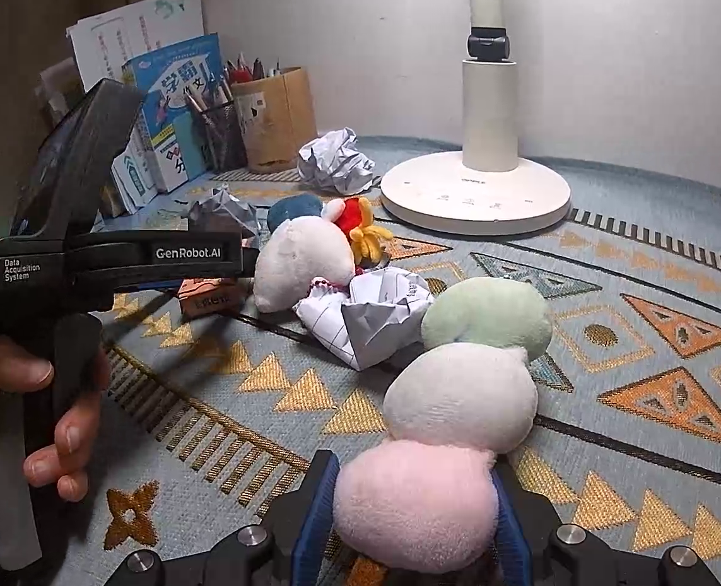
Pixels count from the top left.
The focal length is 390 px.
(1) Report the depth value at point (675, 210). I need it in millimeters. Roughly is fine. Reply in plain English.
Solution: Around 269 millimetres.
(2) which one closer to camera, point (318, 528) or point (142, 239)? Reply in plain English.
Solution: Point (318, 528) is nearer.
(3) For this image, is point (586, 363) less than 64 millimetres away from the camera?
Solution: No.
